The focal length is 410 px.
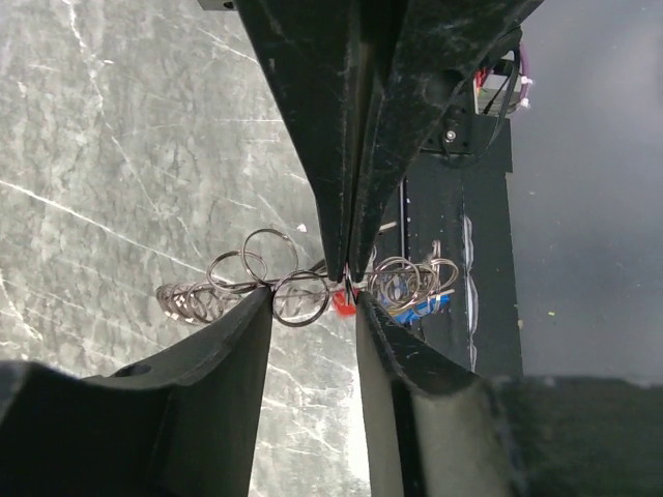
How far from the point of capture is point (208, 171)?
406 mm

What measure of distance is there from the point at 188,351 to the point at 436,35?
3.11 inches

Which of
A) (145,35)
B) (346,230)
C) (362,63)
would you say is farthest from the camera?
(145,35)

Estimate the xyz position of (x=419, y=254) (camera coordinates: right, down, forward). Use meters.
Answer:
(0.091, 0.003, 0.418)

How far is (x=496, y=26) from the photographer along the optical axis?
0.066 m

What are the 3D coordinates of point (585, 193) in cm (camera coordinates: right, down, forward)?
(29.1, -6.6, 45.7)

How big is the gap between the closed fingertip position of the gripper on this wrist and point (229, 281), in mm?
256

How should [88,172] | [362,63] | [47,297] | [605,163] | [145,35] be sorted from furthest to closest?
[605,163] → [145,35] → [88,172] → [47,297] → [362,63]

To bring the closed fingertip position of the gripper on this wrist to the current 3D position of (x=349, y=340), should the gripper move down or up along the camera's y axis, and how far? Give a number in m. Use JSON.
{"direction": "down", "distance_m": 0.069}

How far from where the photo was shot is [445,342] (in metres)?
0.403

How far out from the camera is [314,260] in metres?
0.403

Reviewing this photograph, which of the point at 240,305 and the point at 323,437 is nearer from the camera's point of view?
the point at 240,305

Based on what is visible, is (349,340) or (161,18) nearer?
(349,340)

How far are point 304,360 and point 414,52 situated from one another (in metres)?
0.344

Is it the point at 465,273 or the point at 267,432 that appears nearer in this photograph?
the point at 267,432

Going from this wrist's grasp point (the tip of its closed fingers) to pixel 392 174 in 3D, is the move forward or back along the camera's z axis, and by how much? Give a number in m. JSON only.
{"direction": "back", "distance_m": 0.048}

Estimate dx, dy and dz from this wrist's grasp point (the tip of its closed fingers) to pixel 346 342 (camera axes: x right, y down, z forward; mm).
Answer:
(22, 71, 244)

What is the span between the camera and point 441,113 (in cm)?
8.6

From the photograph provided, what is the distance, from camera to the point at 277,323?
15.23 inches

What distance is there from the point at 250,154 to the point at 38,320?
0.247 m

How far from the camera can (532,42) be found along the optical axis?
0.488 metres

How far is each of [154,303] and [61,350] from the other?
0.088 metres

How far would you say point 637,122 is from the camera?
487mm

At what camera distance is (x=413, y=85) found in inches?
3.11

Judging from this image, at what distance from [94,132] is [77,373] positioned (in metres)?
0.230

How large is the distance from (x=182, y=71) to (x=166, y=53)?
2.8 cm

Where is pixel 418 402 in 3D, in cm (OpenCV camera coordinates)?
(1.0, 1.8, 4.8)
